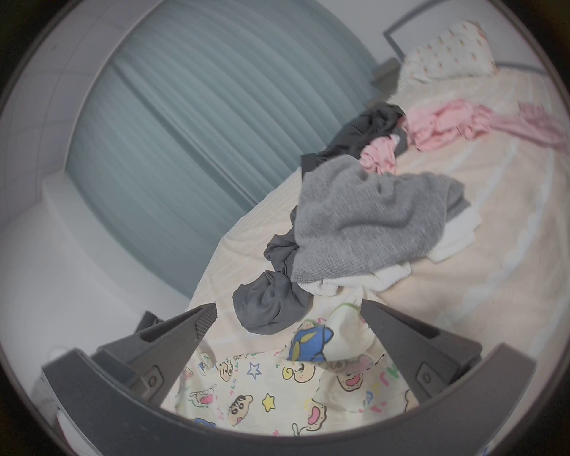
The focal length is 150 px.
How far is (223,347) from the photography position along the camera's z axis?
23.8 centimetres

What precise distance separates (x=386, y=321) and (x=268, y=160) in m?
1.261

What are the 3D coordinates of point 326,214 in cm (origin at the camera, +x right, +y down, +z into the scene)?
(4.9, -1.6, 17.5)

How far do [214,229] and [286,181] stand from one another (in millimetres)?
890

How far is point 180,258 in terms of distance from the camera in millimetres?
1523

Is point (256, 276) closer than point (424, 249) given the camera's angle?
No

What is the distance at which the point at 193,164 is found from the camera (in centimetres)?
111.8

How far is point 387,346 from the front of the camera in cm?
5.7

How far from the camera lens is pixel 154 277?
1.576 metres

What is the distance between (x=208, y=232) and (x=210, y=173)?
1.866 feet

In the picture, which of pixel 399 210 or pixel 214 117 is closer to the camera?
pixel 399 210

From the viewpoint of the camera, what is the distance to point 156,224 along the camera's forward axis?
1.323 metres

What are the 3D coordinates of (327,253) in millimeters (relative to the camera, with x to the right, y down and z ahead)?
(45, 26, 159)

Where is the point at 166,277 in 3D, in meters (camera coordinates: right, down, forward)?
(-1.508, 0.627, 1.621)

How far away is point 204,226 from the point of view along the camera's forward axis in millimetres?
1382

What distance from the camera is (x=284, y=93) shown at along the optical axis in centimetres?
93.9

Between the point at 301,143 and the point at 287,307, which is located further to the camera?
the point at 301,143

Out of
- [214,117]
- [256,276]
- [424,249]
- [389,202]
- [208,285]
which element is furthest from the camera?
[214,117]

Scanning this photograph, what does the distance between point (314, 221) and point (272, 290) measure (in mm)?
112

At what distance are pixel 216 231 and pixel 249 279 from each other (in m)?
1.211

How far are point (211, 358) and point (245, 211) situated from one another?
3.944ft

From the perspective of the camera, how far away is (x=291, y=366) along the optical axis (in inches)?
5.34

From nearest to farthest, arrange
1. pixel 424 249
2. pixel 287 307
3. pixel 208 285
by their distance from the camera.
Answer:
pixel 424 249
pixel 287 307
pixel 208 285
